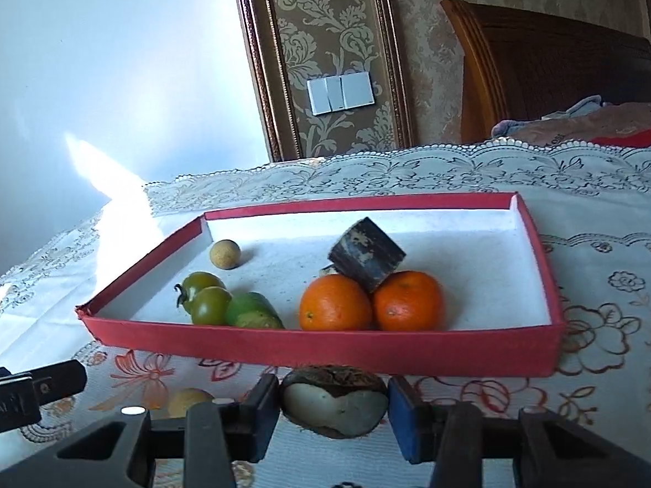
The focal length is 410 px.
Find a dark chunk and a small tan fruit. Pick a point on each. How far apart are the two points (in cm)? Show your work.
Dark chunk: at (367, 254), depth ≈ 22.6 cm
Small tan fruit: at (224, 254), depth ≈ 35.4 cm
Offset in the image plane ≈ 11.4 cm
Depth offset = 35.4 − 22.6 = 12.8 cm
Total distance = √(offset in the image plane² + depth offset²) = √(11.4² + 12.8²) = 17.1 cm
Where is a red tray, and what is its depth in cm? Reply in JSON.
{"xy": [323, 353], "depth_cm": 21.7}
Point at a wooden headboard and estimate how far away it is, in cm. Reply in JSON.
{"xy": [538, 60], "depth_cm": 114.5}
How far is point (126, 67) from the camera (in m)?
0.770
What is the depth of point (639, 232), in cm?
29.3
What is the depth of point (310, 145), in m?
0.975
